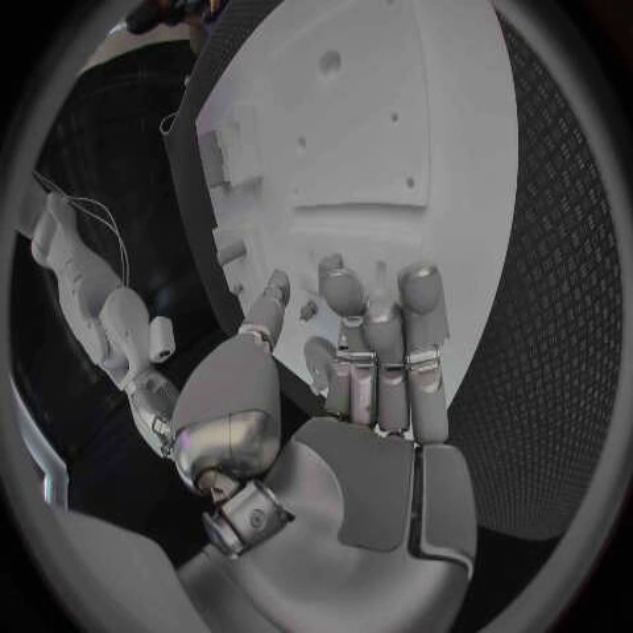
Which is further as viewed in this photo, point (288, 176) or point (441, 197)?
point (288, 176)

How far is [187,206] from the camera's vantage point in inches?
14.67

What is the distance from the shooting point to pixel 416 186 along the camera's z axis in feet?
0.26

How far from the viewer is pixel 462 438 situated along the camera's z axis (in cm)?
13.3

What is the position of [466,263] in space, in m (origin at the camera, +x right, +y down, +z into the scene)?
(0.089, -0.026, 0.084)

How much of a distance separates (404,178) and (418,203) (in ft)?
0.05

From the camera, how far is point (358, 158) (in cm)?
9.2

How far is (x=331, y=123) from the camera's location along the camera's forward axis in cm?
9.0

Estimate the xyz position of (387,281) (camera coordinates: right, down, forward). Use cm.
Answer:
(4.7, -1.9, 11.7)

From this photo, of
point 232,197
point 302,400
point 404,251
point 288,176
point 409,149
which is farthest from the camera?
point 302,400

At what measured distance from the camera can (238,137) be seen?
0.14 metres

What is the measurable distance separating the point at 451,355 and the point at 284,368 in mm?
302

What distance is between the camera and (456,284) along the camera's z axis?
0.09 metres

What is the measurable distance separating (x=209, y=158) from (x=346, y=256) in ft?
0.66

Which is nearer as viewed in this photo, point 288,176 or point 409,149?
point 409,149

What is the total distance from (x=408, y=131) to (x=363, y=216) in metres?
0.06

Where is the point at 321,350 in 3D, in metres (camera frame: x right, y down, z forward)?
(0.002, 0.031, 0.203)

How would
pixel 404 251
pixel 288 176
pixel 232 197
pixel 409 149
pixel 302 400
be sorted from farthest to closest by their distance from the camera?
pixel 302 400
pixel 232 197
pixel 288 176
pixel 404 251
pixel 409 149

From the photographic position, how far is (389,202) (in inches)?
3.64

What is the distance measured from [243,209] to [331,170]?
147 millimetres

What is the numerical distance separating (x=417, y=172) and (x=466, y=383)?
13.4 centimetres

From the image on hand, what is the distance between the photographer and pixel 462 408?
124mm

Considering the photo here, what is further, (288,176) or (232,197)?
(232,197)
